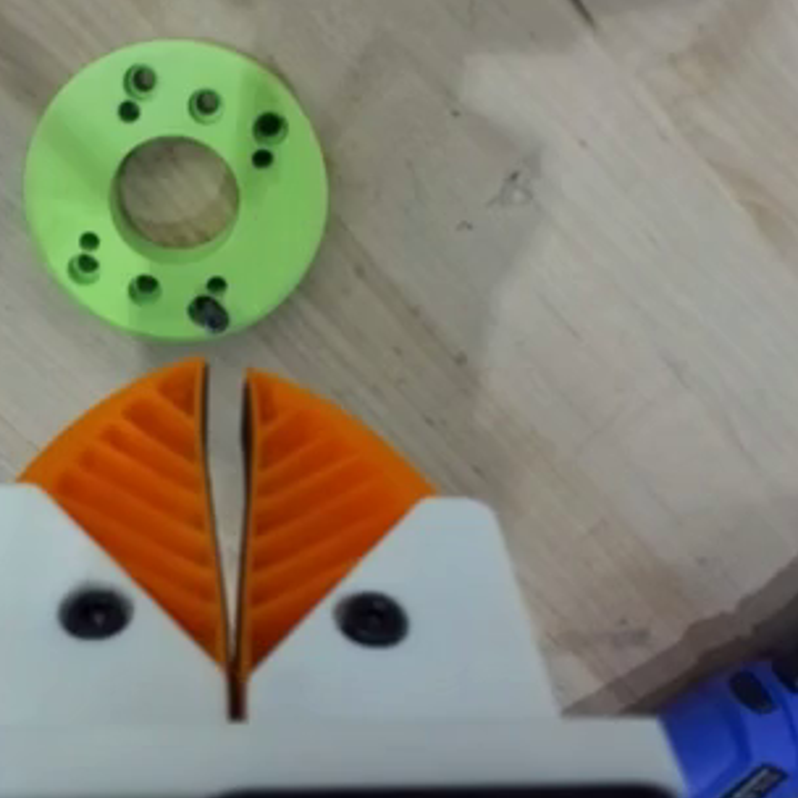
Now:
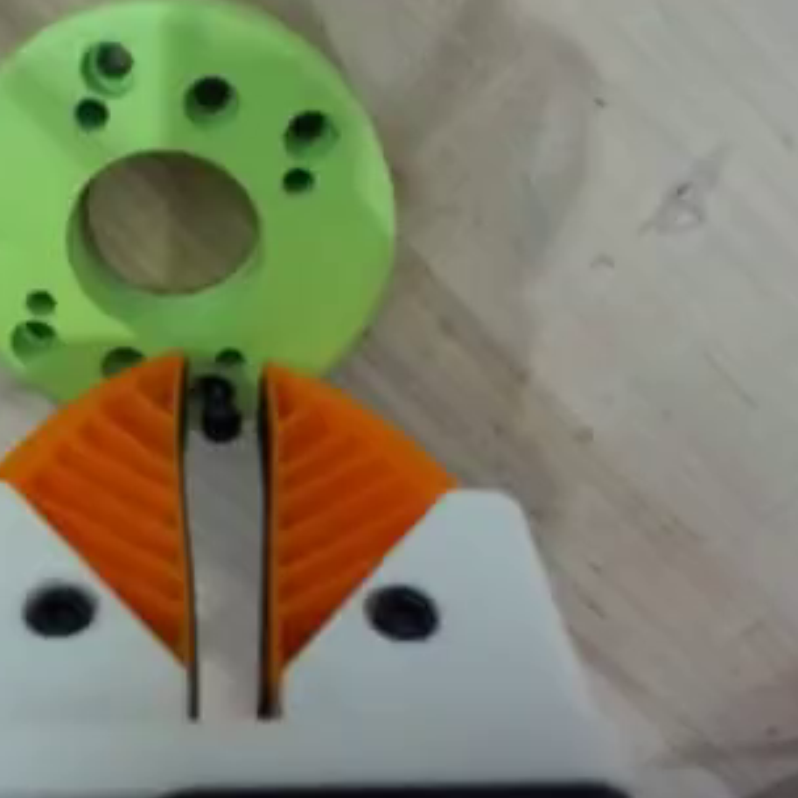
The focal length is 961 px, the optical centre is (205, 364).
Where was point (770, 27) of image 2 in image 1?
[563, 67]
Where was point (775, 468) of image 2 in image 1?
[601, 390]
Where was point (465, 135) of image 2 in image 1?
[367, 132]
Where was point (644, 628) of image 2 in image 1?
[516, 523]
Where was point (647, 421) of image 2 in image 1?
[504, 348]
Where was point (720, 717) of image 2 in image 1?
[581, 607]
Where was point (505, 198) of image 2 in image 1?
[395, 178]
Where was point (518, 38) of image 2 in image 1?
[399, 68]
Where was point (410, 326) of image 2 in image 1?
[333, 270]
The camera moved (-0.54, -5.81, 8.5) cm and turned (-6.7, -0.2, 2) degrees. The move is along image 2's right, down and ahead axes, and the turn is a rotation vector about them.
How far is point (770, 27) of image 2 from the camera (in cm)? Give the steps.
In image 1: (563, 67)
Lens distortion: small
Corrected for the turn = (563, 67) rotated by (6.7, 0.2, -2) degrees = (570, -75)
Parallax in x = 570 - 770 = -200 px
Pixels from centre = 570 - 205 = 365 px
Depth = (focal length × move right - pixels from centre × move ahead) / parallax = (961 × (-0.54) - 365 × 8.5) / (-200) = (-518.94 - 3102.5) / (-200) = -3621.44 / (-200) = 18.1 cm
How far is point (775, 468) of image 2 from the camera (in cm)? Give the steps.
In image 1: (601, 390)
Lens distortion: small
Corrected for the turn = (601, 390) rotated by (6.7, 0.2, -2) degrees = (605, 263)
Parallax in y = 263 - 468 = -205 px
Pixels from centre = 263 - 364 = -101 px
Depth = (focal length × move down - pixels from centre × move ahead) / parallax = (961 × (-5.81) - (-101) × 8.5) / (-205) = (-5583.41 - (-858.5)) / (-205) = -4724.91 / (-205) = 23.0 cm
